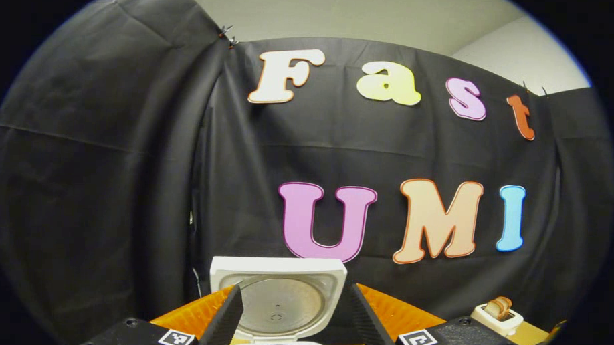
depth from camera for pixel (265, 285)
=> 29.5 centimeters.
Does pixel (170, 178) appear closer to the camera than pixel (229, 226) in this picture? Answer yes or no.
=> Yes.
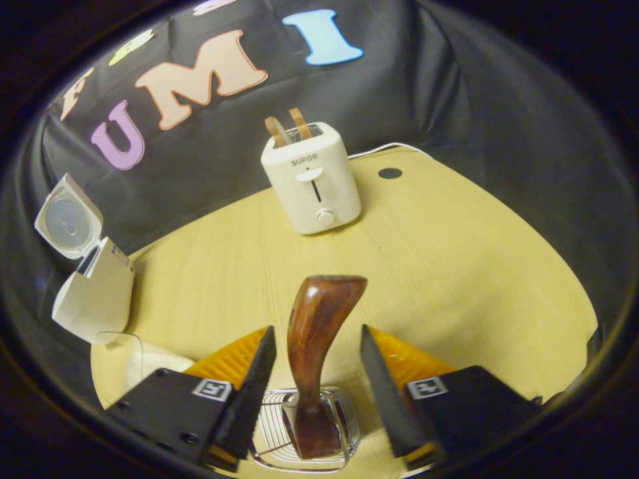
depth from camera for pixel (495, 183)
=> 51.0 centimeters.
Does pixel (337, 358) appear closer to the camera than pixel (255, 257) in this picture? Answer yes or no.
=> Yes.
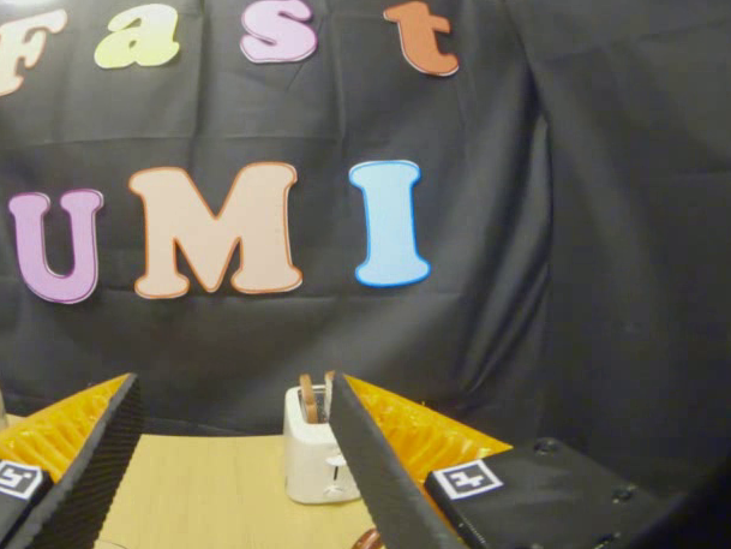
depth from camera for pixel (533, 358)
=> 89.2 centimeters.
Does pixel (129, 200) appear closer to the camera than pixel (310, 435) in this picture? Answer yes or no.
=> No.
